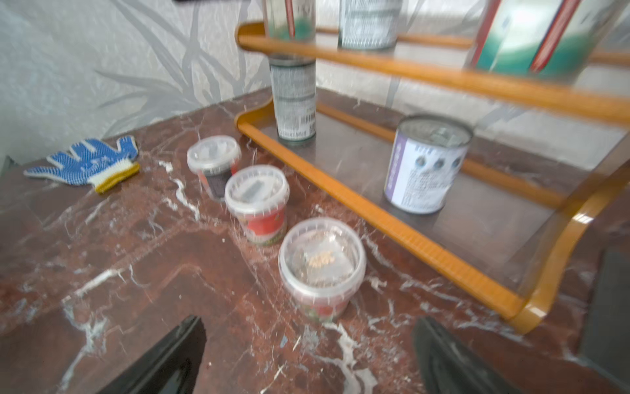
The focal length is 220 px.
need width of the white-lidded jar at x=322, y=251
3 inches
Based on this photo, what's the distance between the white-lidded jar at x=322, y=251 and the silver labelled tin can at x=431, y=141?
6 inches
Find the depth of the silver labelled tin can at x=431, y=141.
9 inches
Tell me which of the white-lidded jar at x=322, y=251 and the glove at x=97, y=164 sits nearer to the lens.
the white-lidded jar
